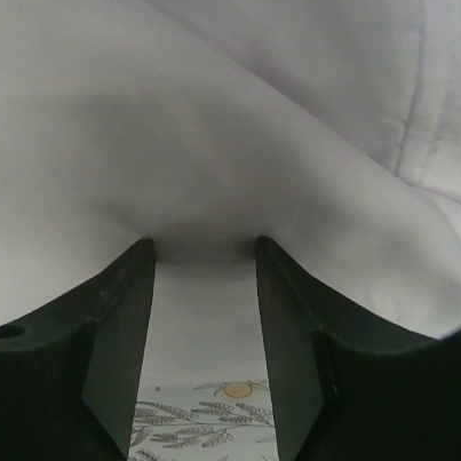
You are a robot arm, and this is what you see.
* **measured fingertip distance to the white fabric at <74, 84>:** 2.6in
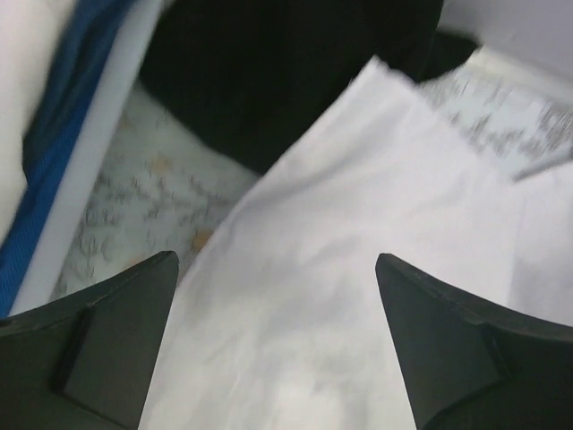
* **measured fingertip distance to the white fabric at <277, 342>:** 6.0in
